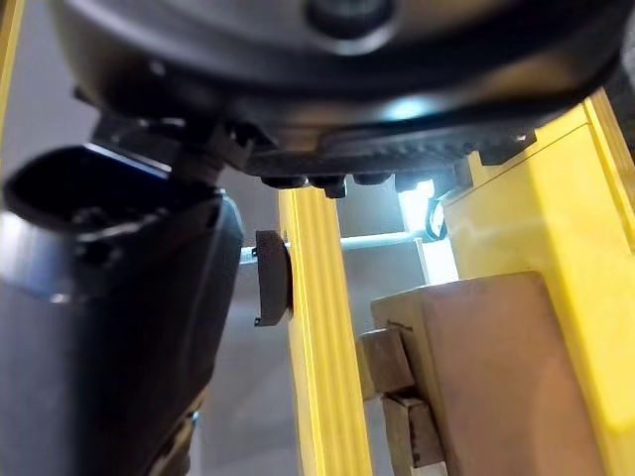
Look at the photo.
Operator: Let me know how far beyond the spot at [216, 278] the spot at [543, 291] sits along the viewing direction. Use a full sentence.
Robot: The extra depth of the spot at [543, 291] over the spot at [216, 278] is 53.0 cm.
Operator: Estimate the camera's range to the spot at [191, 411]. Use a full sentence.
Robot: Judging by eye, the spot at [191, 411] is 6.7 cm from the camera.
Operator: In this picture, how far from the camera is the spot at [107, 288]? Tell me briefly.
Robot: The depth of the spot at [107, 288] is 4.6 cm.
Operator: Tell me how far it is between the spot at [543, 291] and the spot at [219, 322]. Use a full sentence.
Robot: The real-world distance between the spot at [543, 291] and the spot at [219, 322] is approximately 70.3 cm.
